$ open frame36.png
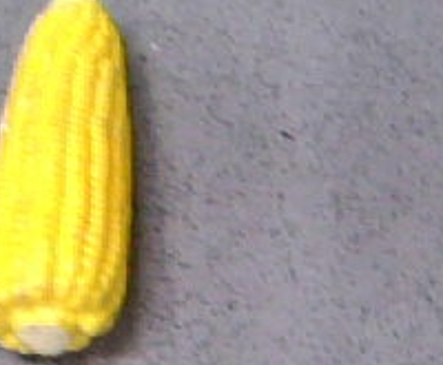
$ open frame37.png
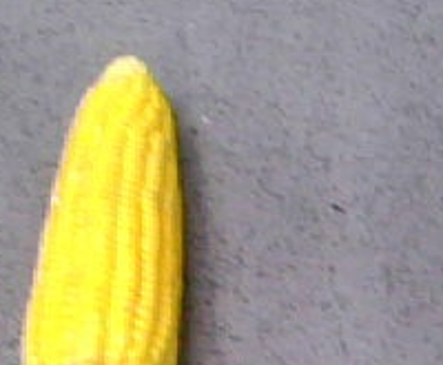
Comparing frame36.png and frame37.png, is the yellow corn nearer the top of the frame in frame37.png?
No.
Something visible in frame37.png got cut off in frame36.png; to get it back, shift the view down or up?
Up.
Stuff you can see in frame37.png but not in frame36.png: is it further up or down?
Up.
